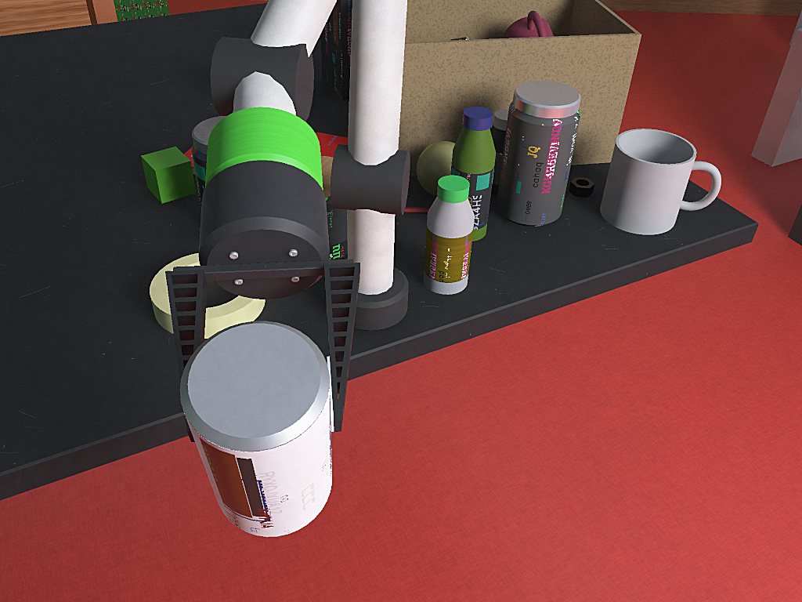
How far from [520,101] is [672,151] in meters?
0.21

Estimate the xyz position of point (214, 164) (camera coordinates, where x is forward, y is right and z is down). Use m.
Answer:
(0.452, -0.114, -0.084)

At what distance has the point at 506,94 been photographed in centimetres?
89.5

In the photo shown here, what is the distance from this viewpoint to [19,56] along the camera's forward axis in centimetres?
121.0

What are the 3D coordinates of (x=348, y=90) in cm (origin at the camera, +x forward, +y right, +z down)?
(110.8, -7.9, -31.6)

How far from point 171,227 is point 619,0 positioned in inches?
138.56

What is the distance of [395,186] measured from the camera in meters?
0.61

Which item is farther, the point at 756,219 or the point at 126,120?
the point at 756,219

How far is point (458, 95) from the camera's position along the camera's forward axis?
2.899ft

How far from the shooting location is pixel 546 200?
83.1 cm

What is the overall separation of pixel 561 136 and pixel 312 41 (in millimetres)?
344

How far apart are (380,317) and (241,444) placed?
0.39 meters

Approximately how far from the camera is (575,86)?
0.91 metres

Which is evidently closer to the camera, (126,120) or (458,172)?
(458,172)

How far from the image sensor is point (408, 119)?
35.07 inches

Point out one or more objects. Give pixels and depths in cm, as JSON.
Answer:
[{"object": "jar", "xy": [538, 152], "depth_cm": 79.2}, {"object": "bottle", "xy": [449, 237], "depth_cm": 71.1}]

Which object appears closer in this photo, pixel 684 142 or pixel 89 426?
pixel 89 426

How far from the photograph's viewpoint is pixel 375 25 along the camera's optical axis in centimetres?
56.9
